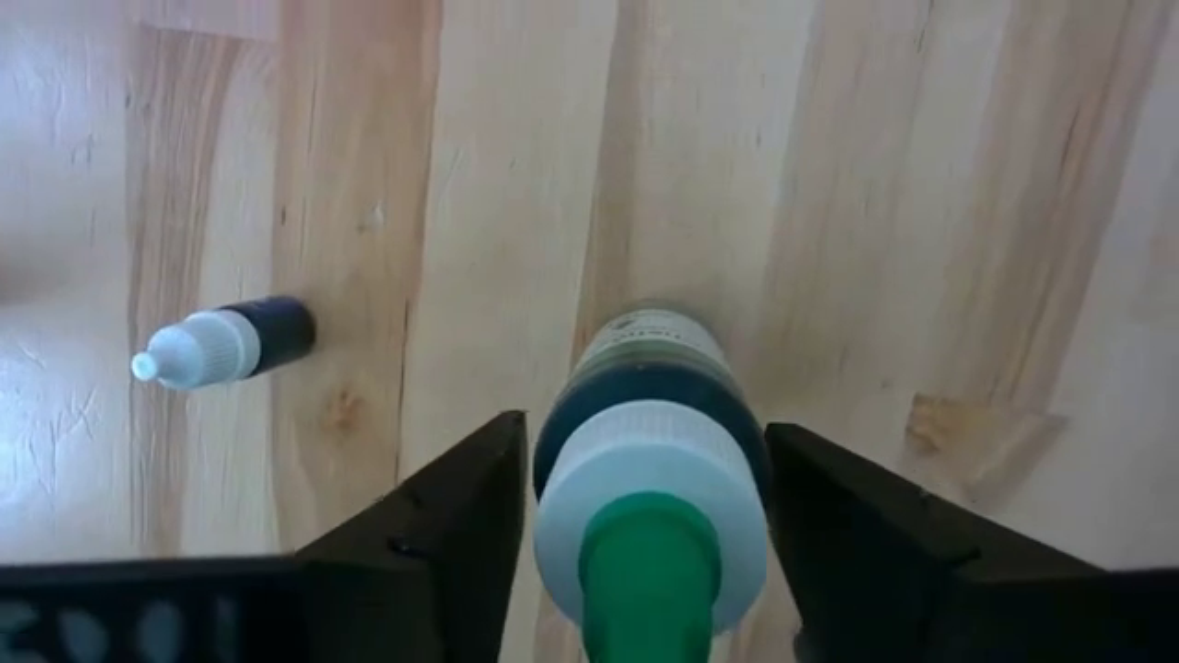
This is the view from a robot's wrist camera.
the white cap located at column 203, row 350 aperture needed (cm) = 1.6
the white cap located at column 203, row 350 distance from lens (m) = 0.131
